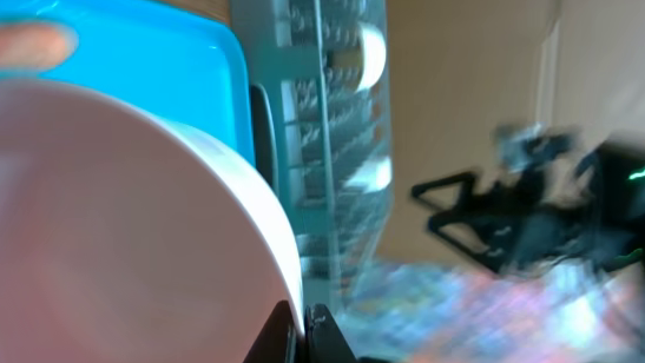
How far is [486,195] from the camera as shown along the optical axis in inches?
16.33

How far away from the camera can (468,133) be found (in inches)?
38.55

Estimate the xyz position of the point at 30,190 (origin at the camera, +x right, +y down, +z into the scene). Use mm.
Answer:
(-83, 2, 103)

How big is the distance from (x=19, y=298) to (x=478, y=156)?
1003 mm

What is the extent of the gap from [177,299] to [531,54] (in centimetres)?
101.3

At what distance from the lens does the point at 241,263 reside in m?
0.113

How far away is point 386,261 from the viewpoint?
1.123 meters

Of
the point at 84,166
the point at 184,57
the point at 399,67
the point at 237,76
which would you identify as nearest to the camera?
the point at 84,166

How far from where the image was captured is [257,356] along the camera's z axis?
0.065m

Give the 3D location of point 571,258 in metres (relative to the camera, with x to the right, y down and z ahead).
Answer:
(0.243, 0.076, 0.385)

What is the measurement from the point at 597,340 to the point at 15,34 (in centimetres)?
127.4

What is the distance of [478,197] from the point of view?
1.379ft

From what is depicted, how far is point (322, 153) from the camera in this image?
0.452 m

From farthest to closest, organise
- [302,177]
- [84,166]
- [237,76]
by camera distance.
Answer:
[302,177]
[237,76]
[84,166]

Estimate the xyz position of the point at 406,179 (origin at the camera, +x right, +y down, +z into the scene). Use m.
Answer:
(0.223, -0.005, 1.043)

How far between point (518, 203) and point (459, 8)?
0.735 meters

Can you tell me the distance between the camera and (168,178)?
10.7cm

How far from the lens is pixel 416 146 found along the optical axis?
101.5 centimetres

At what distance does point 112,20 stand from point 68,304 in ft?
0.752

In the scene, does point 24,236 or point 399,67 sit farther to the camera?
point 399,67

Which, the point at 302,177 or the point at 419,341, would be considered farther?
the point at 419,341

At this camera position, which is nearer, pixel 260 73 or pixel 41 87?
pixel 41 87

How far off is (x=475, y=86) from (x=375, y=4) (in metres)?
0.339
